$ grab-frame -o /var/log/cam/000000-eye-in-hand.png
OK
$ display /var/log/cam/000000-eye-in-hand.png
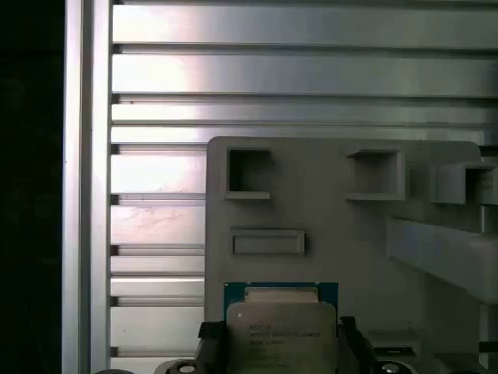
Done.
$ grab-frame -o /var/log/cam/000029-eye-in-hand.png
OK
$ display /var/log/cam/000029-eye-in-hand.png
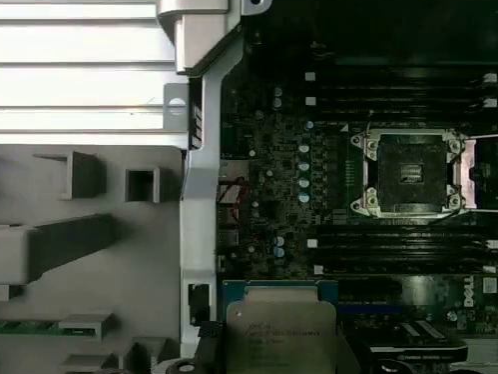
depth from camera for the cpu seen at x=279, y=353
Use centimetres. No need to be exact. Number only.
15

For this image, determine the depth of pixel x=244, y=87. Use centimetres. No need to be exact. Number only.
34

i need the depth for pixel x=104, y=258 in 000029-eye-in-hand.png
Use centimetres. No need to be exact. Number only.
35

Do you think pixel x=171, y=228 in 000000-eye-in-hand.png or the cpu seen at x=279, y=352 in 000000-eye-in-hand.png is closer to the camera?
cpu seen at x=279, y=352 in 000000-eye-in-hand.png

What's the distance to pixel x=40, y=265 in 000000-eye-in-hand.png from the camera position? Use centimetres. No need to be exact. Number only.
107

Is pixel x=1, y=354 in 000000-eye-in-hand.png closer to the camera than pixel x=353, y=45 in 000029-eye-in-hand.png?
No

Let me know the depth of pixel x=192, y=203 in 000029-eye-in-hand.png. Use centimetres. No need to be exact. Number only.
19

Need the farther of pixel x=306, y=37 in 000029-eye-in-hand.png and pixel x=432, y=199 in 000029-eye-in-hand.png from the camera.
pixel x=432, y=199 in 000029-eye-in-hand.png

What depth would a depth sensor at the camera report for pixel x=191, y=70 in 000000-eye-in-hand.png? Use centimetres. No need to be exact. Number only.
30

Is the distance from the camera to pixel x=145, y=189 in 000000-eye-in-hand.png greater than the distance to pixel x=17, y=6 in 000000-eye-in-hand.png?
No

